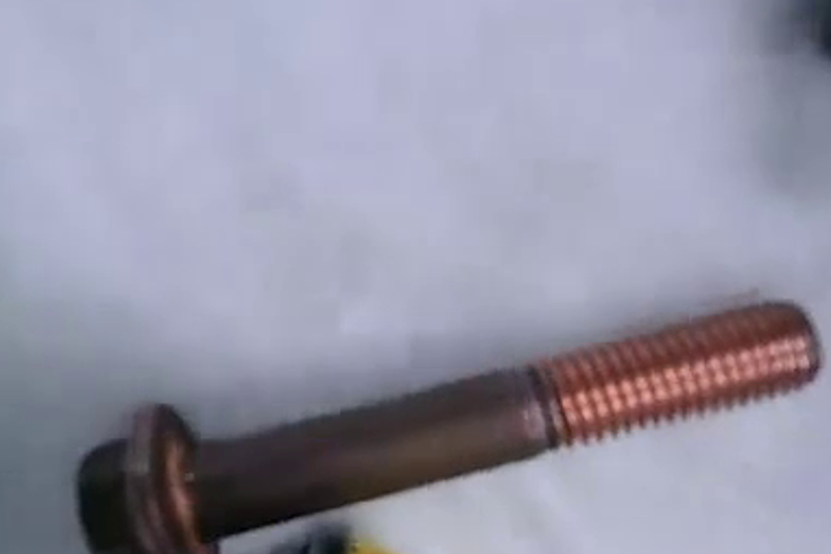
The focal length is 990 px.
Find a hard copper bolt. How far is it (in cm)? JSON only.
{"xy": [432, 437], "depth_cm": 10.6}
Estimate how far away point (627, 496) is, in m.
0.115
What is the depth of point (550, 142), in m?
0.094
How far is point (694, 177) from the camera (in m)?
0.096
